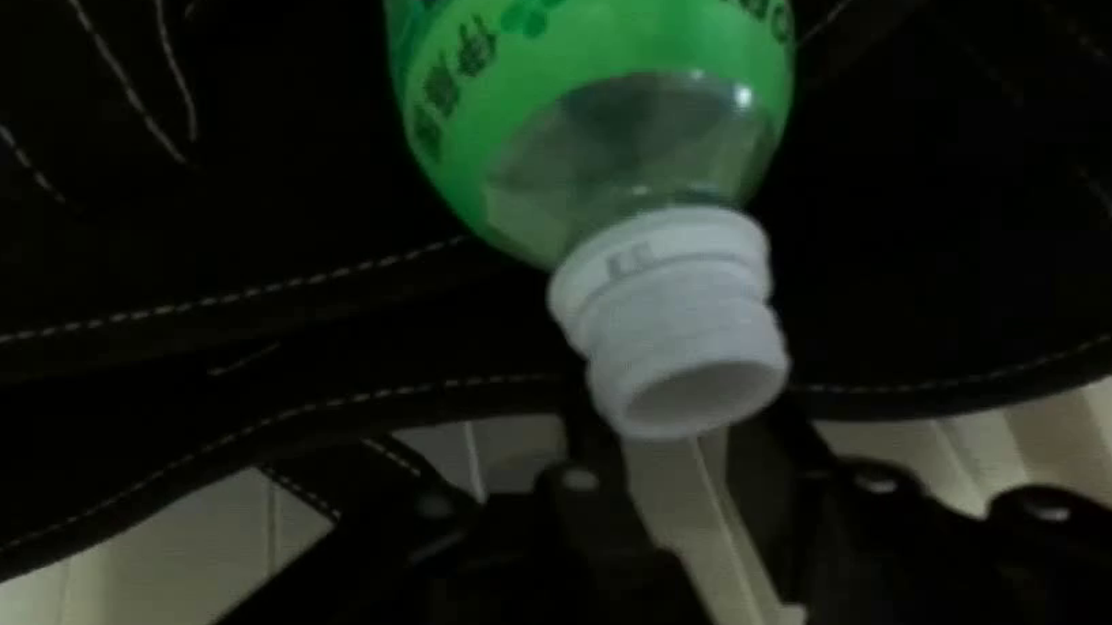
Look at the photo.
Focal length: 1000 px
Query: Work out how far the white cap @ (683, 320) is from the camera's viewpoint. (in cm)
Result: 13 centimeters.
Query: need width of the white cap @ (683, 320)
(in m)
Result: 0.03 meters.
